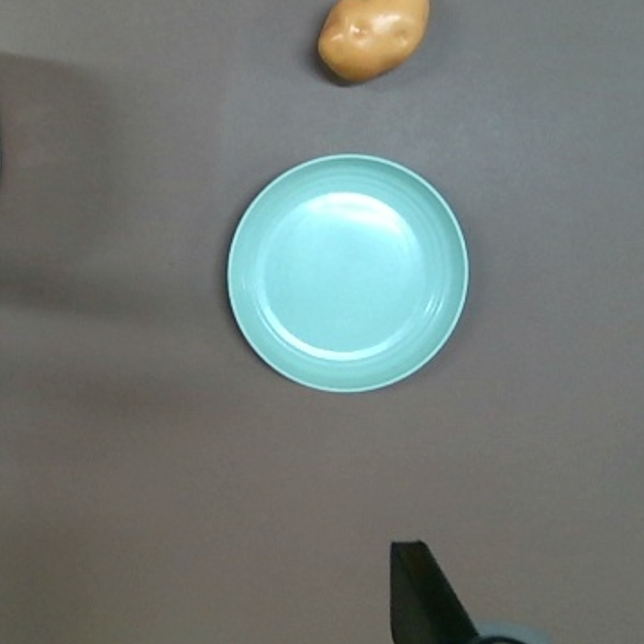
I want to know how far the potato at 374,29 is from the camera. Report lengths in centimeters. 51.9 centimeters
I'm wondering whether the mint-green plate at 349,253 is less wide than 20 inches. Yes
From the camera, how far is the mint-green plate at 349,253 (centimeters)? 58.4 centimeters
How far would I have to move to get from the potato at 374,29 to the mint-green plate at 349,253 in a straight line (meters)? 0.177 meters
